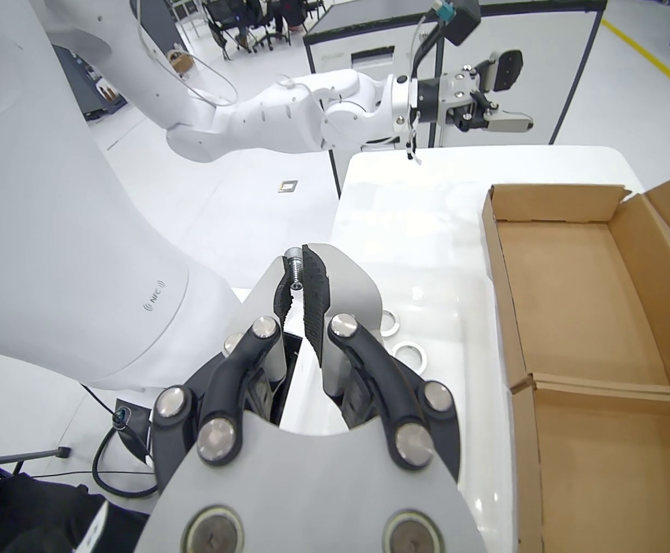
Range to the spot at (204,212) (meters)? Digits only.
1.776
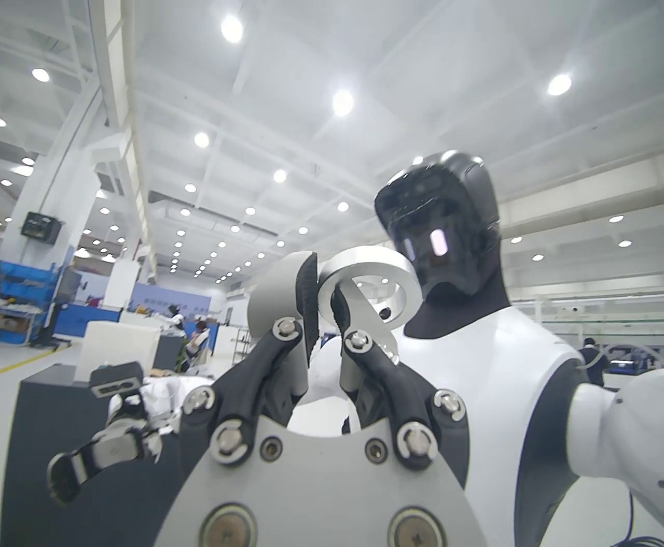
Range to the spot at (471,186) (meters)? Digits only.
0.329
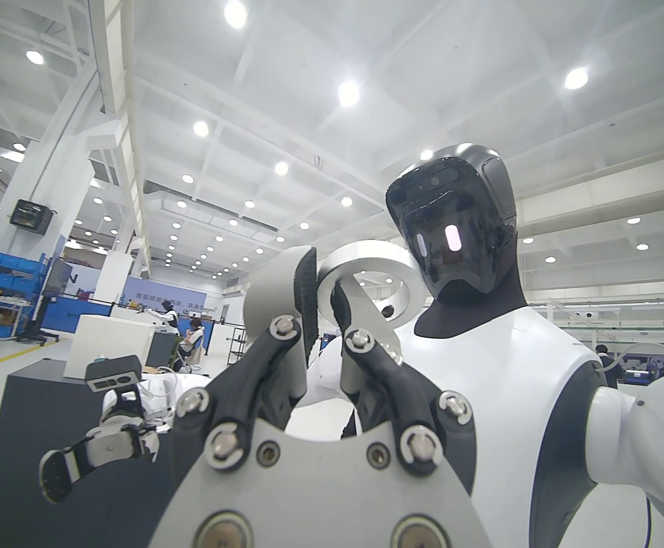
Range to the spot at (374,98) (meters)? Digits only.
4.525
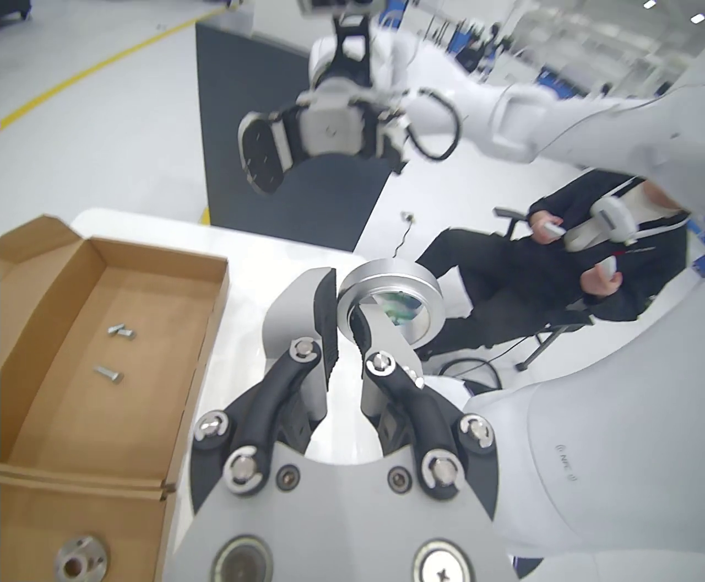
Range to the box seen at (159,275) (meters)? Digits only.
0.454
